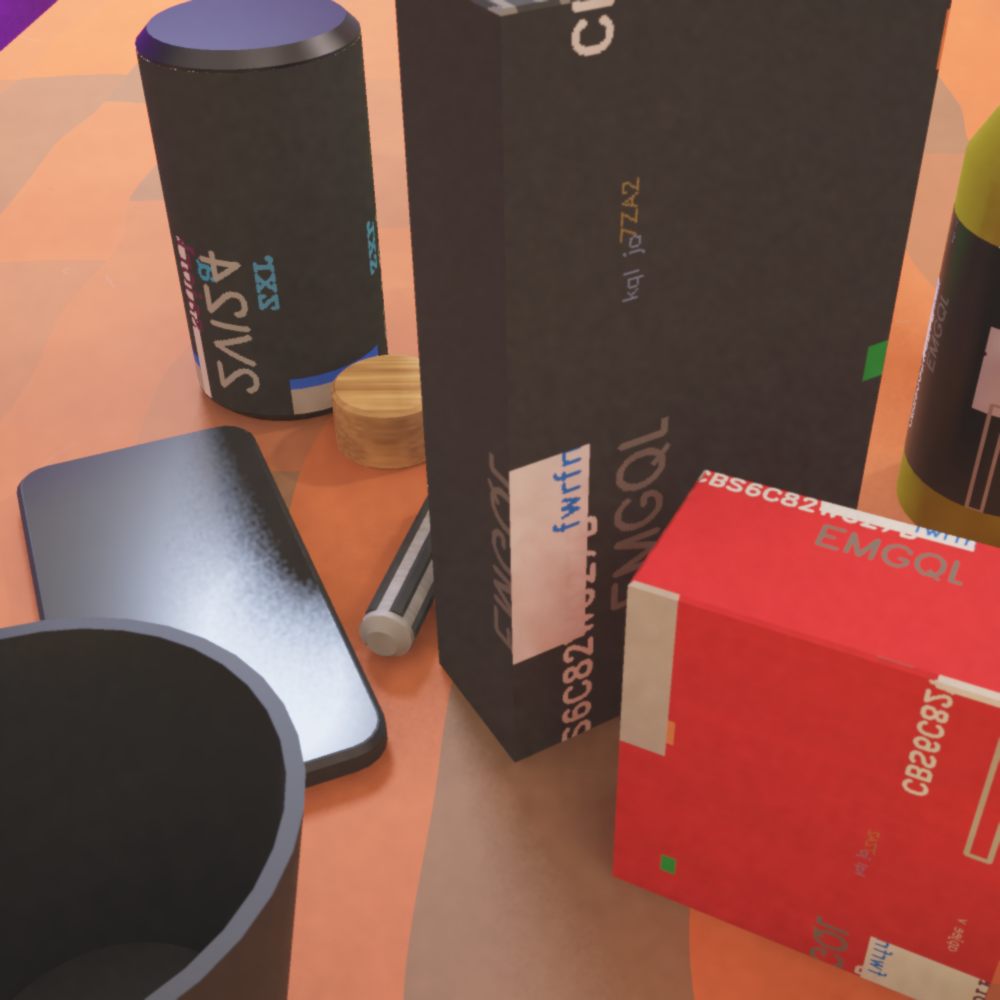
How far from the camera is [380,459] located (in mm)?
396

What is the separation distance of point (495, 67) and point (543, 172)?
2.0 cm

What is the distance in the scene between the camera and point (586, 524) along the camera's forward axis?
0.886ft

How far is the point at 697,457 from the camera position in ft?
0.908

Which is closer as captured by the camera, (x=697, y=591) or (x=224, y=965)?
(x=224, y=965)

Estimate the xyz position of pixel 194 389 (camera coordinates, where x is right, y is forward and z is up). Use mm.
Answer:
(-106, 441, 38)

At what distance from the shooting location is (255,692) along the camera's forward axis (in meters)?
0.213

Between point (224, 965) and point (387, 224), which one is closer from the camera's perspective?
point (224, 965)

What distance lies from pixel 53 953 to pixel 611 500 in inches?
5.74

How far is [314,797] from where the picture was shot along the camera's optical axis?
29.5 cm

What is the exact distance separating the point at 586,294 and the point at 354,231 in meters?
0.176

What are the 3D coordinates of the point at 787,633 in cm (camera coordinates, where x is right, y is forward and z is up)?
(4.9, 21.5, -2.3)

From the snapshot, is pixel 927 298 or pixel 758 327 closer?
pixel 758 327

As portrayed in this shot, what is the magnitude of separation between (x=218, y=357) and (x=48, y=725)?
0.645 feet

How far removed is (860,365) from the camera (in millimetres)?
288

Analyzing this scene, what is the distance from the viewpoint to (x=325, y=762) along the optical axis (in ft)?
0.966

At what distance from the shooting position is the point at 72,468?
15.33 inches
